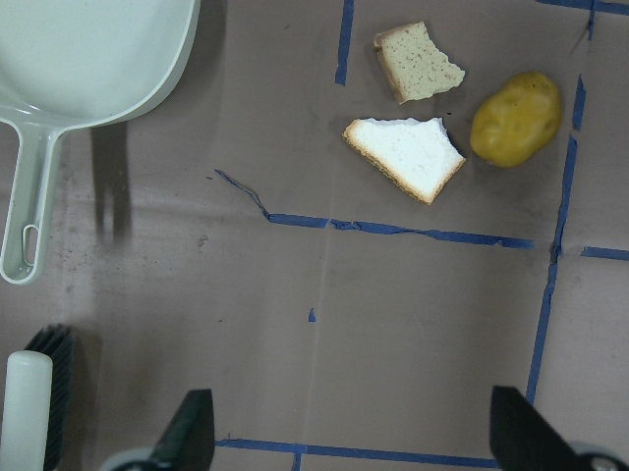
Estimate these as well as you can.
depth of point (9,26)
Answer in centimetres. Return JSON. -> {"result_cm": 41.8}
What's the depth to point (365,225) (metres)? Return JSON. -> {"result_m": 0.454}
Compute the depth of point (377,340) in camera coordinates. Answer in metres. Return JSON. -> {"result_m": 0.468}
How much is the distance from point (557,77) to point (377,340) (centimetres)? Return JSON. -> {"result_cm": 31.5}
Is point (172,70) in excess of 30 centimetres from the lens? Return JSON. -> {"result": true}
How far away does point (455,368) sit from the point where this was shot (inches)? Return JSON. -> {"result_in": 18.7}
